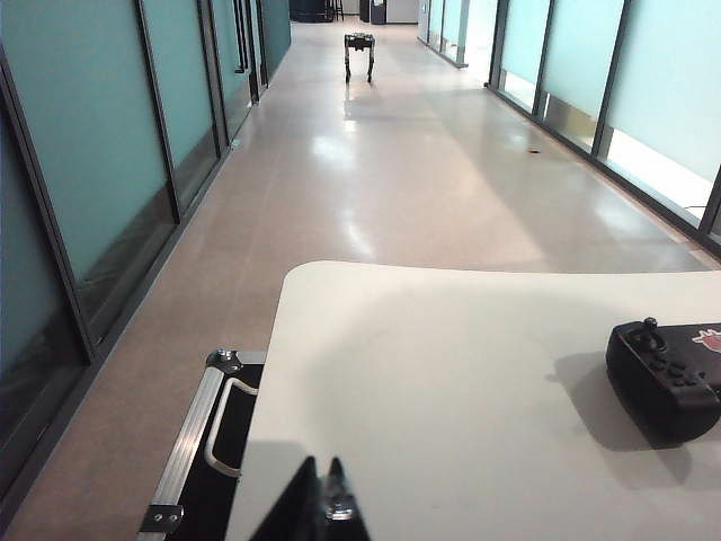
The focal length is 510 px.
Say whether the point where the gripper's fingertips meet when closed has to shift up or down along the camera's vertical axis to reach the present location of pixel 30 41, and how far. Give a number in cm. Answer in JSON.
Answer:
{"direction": "up", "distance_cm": 57.2}

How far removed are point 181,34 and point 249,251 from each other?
108.4 centimetres

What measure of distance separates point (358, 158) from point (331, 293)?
2799mm

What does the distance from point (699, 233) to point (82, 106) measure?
2396mm

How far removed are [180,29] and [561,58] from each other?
2523 millimetres

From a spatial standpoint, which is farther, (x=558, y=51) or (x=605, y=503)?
(x=558, y=51)

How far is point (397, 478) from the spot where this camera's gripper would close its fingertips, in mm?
278

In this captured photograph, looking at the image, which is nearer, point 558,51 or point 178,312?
point 178,312

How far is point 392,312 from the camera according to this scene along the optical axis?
0.520 metres

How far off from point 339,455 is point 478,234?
2.026 m

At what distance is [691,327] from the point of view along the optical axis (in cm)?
46.3

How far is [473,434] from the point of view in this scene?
38.5 cm

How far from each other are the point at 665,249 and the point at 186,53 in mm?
2330

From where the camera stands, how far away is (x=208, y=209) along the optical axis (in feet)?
8.255

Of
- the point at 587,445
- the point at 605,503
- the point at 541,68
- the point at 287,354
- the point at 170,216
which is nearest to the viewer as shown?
the point at 605,503

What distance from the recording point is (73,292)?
1333 millimetres

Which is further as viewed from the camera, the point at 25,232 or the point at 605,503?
the point at 25,232

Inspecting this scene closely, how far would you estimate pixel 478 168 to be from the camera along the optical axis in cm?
309.7

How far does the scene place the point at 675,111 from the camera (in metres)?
2.415

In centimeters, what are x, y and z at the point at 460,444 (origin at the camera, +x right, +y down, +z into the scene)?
(6.6, 12.7, 37.8)

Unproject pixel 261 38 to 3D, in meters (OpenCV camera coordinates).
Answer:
(-0.979, -2.108, 4.650)

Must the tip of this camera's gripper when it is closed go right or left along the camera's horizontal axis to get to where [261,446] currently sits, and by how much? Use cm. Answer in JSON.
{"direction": "left", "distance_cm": 6.9}

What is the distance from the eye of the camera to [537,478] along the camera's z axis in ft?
1.159

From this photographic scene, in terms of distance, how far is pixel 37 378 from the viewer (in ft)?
3.956

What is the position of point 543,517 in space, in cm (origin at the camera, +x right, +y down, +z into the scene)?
(11.1, 15.7, 32.8)

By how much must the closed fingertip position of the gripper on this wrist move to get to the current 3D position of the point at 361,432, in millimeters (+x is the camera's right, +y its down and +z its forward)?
(2, 83, 290)

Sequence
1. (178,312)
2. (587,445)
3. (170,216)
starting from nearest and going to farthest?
(587,445) → (178,312) → (170,216)
